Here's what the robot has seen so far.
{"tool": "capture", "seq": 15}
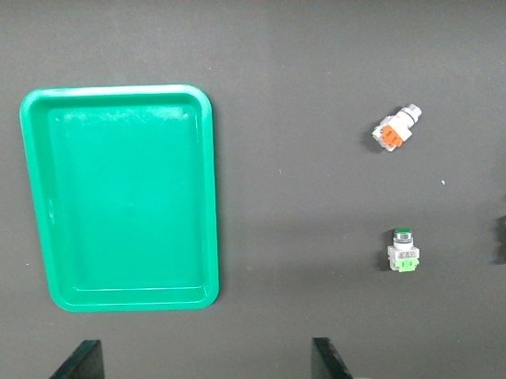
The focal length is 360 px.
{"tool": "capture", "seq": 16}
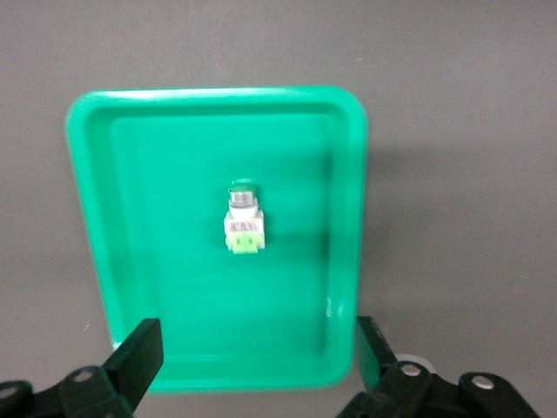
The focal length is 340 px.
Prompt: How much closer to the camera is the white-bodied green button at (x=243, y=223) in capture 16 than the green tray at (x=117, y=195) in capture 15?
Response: 0.221 meters

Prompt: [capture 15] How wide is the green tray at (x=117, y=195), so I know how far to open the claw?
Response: ~0.266 meters

